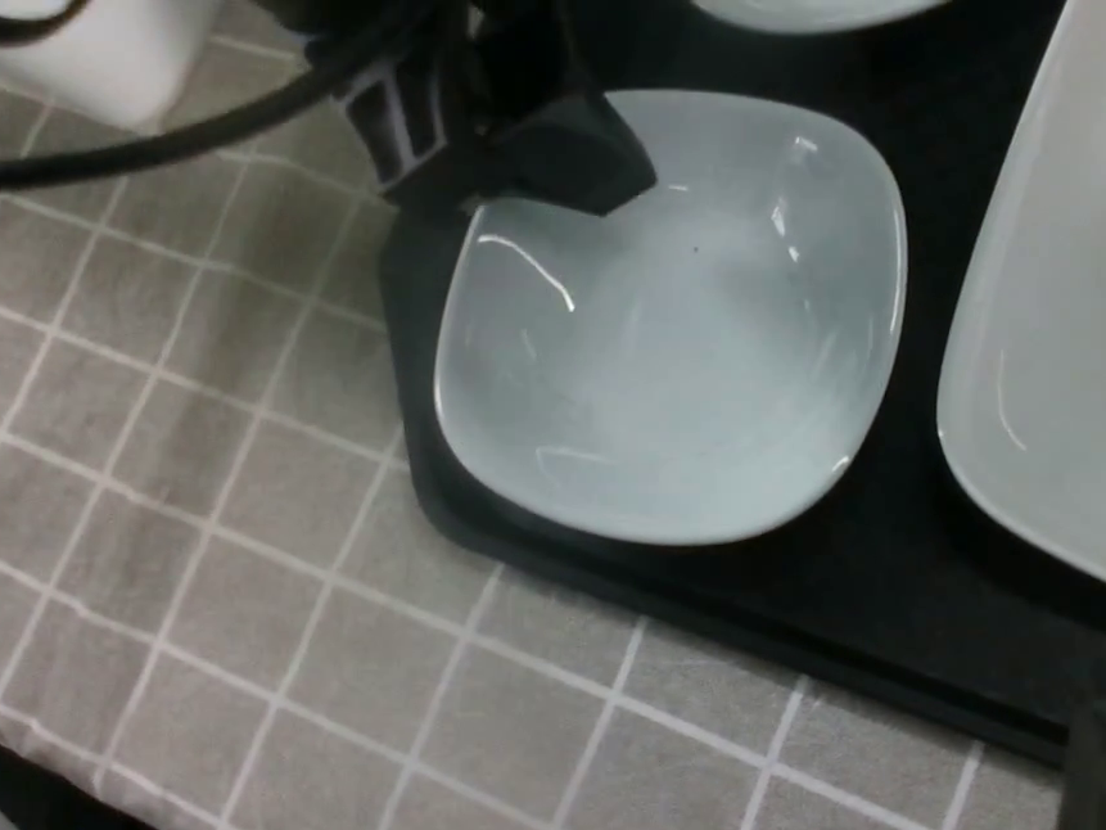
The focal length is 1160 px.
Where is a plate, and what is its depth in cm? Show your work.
Position in the image: (668, 342)
Endpoints: (630, 540), (715, 96)
Span in pixels = √((715 − 630)² + (540 − 96)²) = 452 px
Actual span ≈ 12.7 cm
Depth = focal length × actual span ÷ span in pixels = 1160 × 12.7 ÷ 452 = 32.6 cm
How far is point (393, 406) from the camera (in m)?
0.36
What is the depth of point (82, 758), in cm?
35.7
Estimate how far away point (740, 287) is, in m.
0.33
